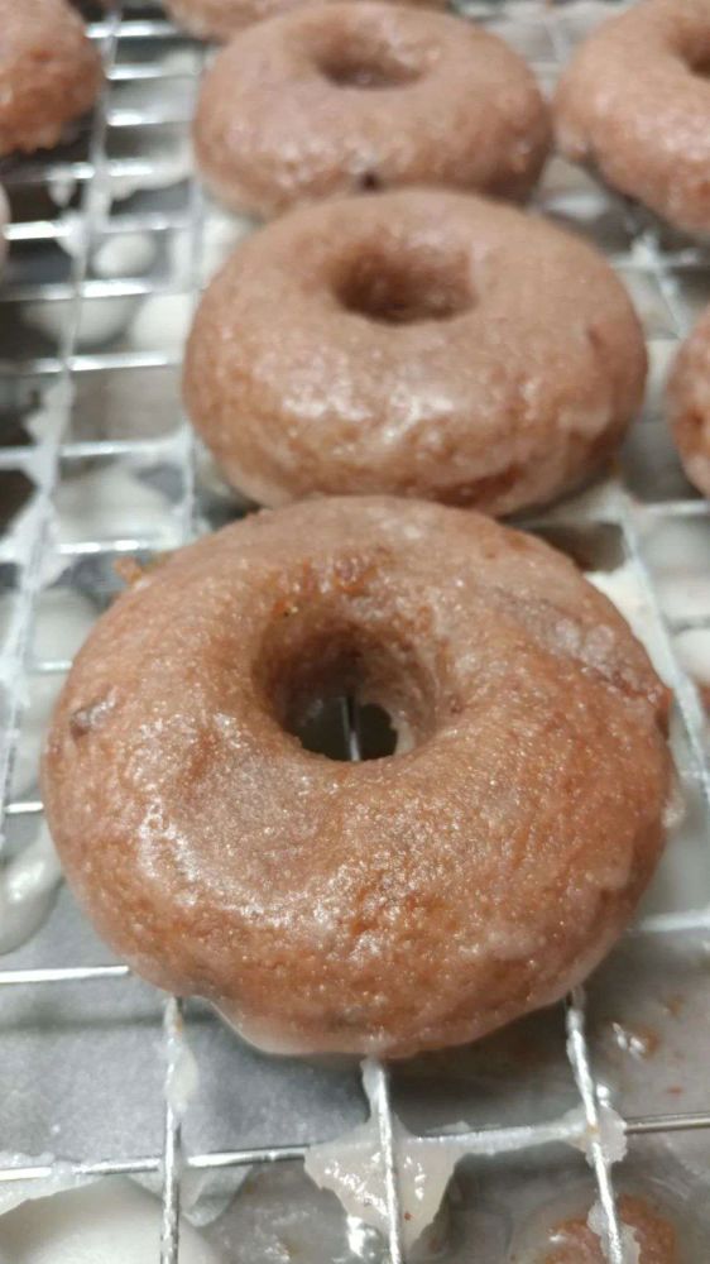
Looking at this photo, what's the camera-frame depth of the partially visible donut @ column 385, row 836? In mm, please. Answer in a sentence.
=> The partially visible donut @ column 385, row 836 has a depth from the camera of 231 millimetres.
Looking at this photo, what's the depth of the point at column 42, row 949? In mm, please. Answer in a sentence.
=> The point at column 42, row 949 has a depth from the camera of 261 millimetres.
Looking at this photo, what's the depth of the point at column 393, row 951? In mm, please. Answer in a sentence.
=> The point at column 393, row 951 has a depth from the camera of 227 millimetres.
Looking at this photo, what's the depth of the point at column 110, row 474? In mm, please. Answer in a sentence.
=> The point at column 110, row 474 has a depth from the camera of 322 millimetres.
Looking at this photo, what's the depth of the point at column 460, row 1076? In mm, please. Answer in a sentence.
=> The point at column 460, row 1076 has a depth from the camera of 246 millimetres.
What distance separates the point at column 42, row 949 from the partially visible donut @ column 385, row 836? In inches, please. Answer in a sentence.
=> The distance of the point at column 42, row 949 from the partially visible donut @ column 385, row 836 is about 2.4 inches.
